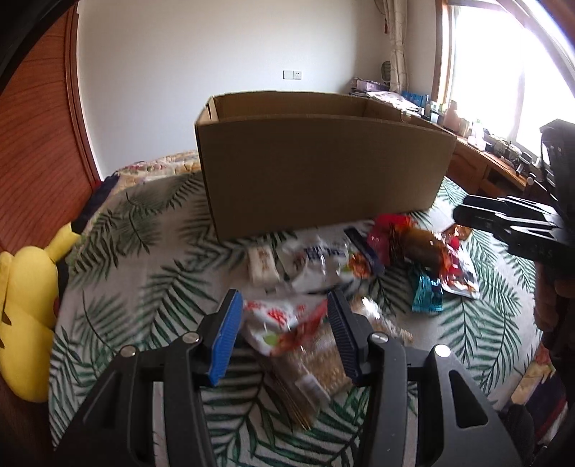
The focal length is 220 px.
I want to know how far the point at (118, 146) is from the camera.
142.8 centimeters
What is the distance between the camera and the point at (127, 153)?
150.9 centimeters
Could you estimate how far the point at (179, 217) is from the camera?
24.8 centimeters
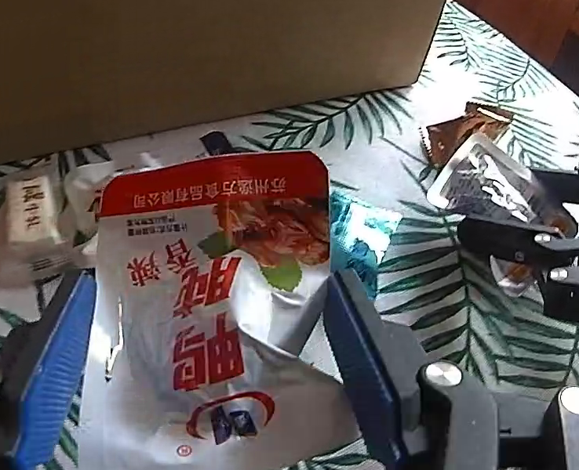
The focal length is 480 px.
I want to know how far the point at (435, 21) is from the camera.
28.3 centimeters
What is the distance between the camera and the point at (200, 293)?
11.3 centimeters
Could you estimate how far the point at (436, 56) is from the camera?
36.4 centimeters
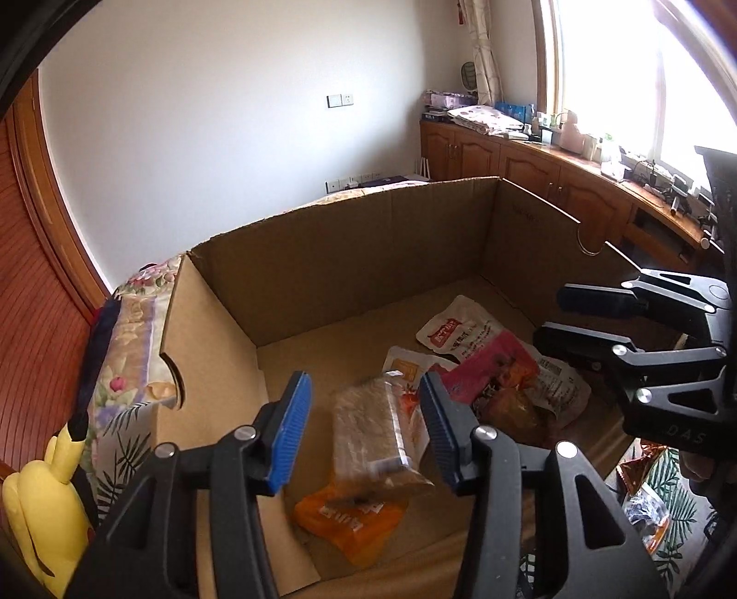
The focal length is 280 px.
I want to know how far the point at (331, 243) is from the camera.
22.5 centimeters
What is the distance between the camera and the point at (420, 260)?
27.3 centimeters
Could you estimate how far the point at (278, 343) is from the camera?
26.7 centimeters
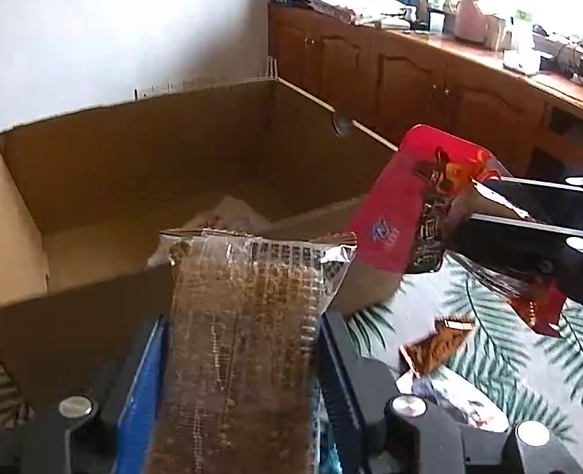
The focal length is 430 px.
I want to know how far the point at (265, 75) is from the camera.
226.3 centimeters
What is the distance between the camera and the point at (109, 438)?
6.8 centimeters
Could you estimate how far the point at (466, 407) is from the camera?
27.0 centimeters
